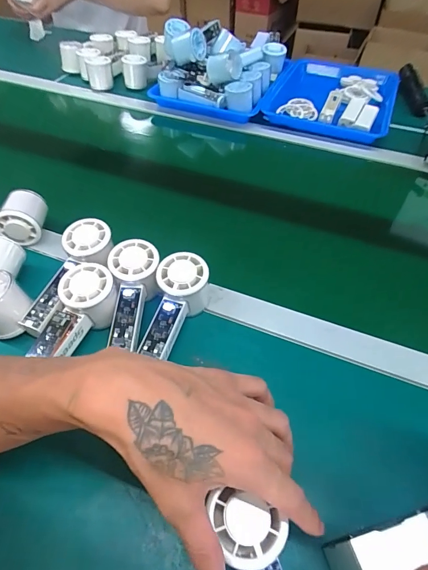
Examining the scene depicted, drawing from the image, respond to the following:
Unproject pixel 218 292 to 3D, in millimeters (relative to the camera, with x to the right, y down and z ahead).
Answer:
(6, 10, 444)

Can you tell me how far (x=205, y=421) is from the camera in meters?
0.213

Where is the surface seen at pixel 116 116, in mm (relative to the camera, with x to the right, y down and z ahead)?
(-237, -413, 865)

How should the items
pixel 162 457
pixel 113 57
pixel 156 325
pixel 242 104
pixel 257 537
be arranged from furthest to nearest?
pixel 113 57 → pixel 242 104 → pixel 156 325 → pixel 257 537 → pixel 162 457

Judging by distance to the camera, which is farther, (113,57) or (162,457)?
(113,57)

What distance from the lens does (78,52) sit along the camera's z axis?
887mm

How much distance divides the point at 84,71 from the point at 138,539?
98.5 cm

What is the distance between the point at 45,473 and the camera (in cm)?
31.6

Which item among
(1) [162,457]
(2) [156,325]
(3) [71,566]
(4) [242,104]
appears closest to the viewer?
(1) [162,457]

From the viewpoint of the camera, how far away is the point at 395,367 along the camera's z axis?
37.9cm

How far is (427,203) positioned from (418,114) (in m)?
0.230

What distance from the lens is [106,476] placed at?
0.311 meters

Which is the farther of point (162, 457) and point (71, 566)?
point (71, 566)

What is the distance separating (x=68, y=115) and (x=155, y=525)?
989 mm

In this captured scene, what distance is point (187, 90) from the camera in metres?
0.766

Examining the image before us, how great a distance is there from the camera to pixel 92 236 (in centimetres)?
42.6

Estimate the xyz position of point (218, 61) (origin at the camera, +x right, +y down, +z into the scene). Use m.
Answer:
(0.009, -0.468, 0.740)

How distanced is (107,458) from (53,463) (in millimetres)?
49

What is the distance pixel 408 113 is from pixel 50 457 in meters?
0.896

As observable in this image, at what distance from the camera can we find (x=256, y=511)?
244 mm

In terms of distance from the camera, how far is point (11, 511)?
0.300 meters

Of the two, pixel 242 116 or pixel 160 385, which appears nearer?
pixel 160 385

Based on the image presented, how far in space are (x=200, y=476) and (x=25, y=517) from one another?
0.645 ft
